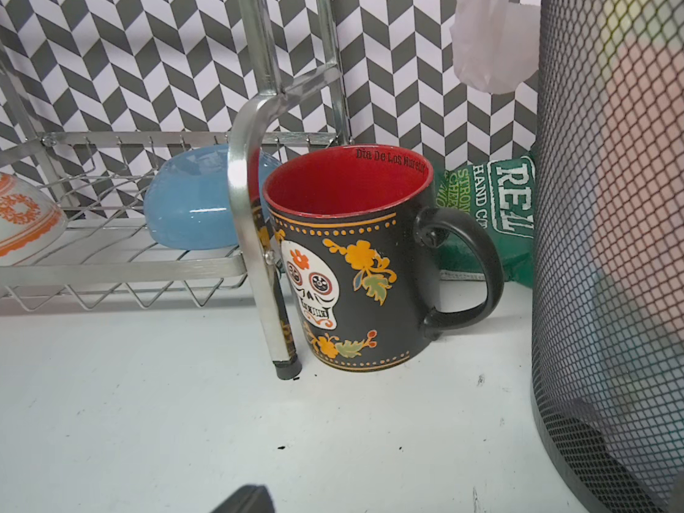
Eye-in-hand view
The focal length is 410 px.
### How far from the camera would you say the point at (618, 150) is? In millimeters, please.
About 110 mm

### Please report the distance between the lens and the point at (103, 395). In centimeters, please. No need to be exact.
About 30 cm

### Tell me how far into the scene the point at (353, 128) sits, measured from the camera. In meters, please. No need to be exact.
About 0.42 m

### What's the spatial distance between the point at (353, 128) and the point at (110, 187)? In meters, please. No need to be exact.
About 0.26 m

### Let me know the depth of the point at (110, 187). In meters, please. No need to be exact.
About 0.48 m

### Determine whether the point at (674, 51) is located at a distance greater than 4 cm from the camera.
Yes

